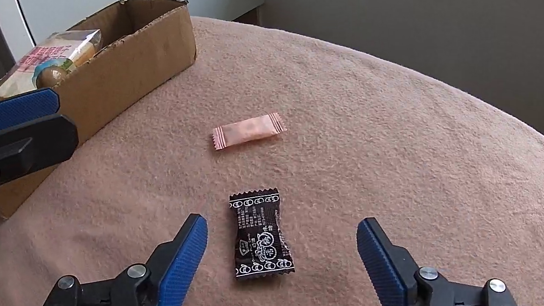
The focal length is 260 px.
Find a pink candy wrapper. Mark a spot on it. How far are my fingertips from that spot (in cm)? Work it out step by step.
Where the fingertips would meet: pixel (281, 223), depth ≈ 12.9 cm
Pink candy wrapper: pixel (247, 131), depth ≈ 17.4 cm
Forward = object depth - fingertip depth = 17.4 - 12.9 = 4.5 cm
Right of the fingertips ≈ -2.2 cm
Down from the fingertips ≈ -5.0 cm
Total distance = √(forward² + right² + down²) = √(4.5² + (-2.2)² + (-5.0)²) = 7.1 cm
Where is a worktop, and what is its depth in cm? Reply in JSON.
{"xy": [405, 138], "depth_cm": 17.5}
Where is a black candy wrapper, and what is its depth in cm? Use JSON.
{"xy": [262, 237], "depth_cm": 12.4}
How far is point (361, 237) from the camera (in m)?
0.103
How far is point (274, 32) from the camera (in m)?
0.276
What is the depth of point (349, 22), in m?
0.626
